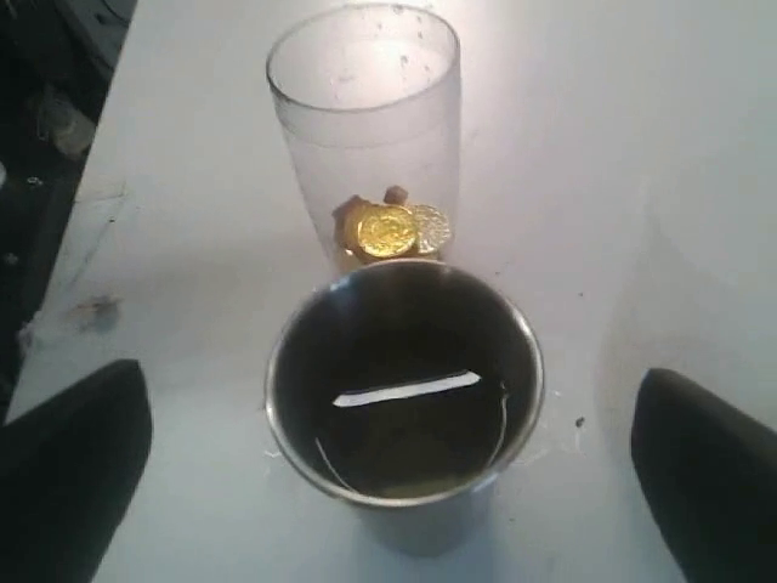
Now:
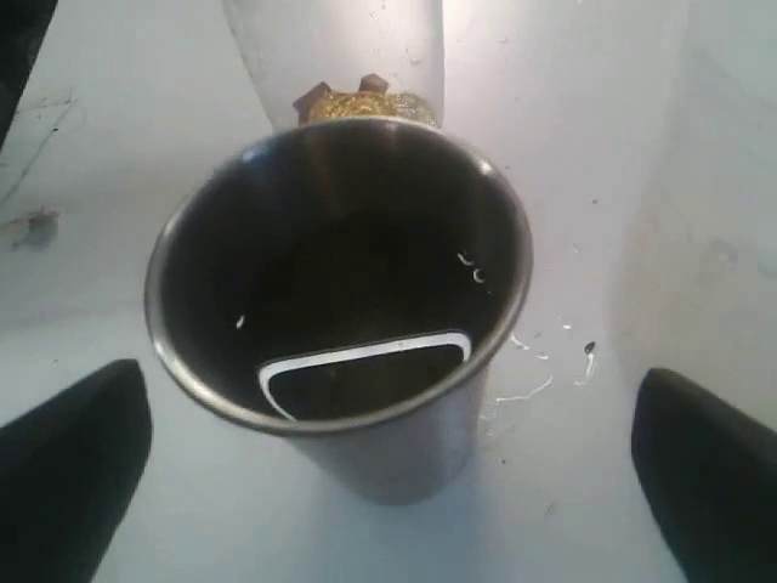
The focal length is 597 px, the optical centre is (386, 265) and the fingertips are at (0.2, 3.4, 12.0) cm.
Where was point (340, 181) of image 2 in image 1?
[397, 301]
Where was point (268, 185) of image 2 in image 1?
[346, 305]
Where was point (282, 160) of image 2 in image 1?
[357, 289]
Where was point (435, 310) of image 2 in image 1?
[462, 400]
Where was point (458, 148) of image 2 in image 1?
[497, 296]
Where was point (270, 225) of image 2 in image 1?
[344, 334]
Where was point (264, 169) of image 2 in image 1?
[345, 295]
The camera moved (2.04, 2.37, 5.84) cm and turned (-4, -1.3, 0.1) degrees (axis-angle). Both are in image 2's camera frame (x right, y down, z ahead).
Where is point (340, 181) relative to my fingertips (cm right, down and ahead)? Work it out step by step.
In image 1: (397, 301)
Lens distortion: small
Without the rotation = (397, 301) rotated by (4, 1.3, -0.1) degrees = (411, 259)
Shift in y = 259 - 181 = 78 px
Pixels from centre = 259 - 265 = -6 px
Depth = (focal length * move down - pixels from centre * move ahead) / shift = (597 * 2.37 - (-6) * 5.84) / 78 = (1414.89 - (-35.04)) / 78 = 1449.93 / 78 = 18.6 cm
Right of the camera = (x - centre x) * depth / focal length = (340 - 386) * 18.6 / 597 = -1.4 cm
Down from the camera = (y - centre y) * depth / focal length = (181 - 265) * 18.6 / 597 = -2.6 cm
Offset = (right, down, depth) - fingertips = (-1.4, -2.6, 18.6) - (0.2, 3.4, 12.0) = (-1.6, -6.0, 6.6) cm
If I closed now, would that point be between the fingertips? no
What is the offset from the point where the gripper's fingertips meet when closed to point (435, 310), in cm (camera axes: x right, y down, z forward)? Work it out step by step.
In image 1: (462, 400)
Lens distortion: small
Without the rotation = (462, 400) rotated by (4, 1.3, -0.1) degrees = (475, 357)
Shift in y = 357 - 310 = 47 px
Pixels from centre = 357 - 265 = 92 px
Depth = (focal length * move down - pixels from centre * move ahead) / shift = (597 * 2.37 - 92 * 5.84) / 47 = (1414.89 - 537.28) / 47 = 877.61 / 47 = 18.7 cm
Right of the camera = (x - centre x) * depth / focal length = (435 - 386) * 18.7 / 597 = 1.5 cm
Down from the camera = (y - centre y) * depth / focal length = (310 - 265) * 18.7 / 597 = 1.4 cm
Offset = (right, down, depth) - fingertips = (1.5, 1.4, 18.7) - (0.2, 3.4, 12.0) = (1.3, -2.0, 6.7) cm
If I closed now, would that point be between the fingertips? no
